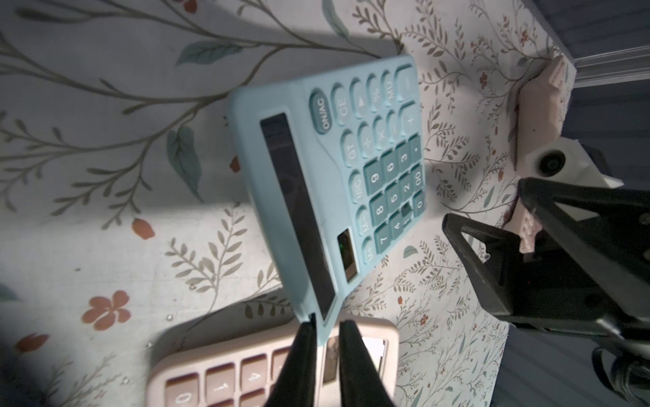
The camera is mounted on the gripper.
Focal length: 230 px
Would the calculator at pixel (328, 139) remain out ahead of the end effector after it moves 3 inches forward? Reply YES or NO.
NO.
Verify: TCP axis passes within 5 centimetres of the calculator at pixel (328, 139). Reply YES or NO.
NO.
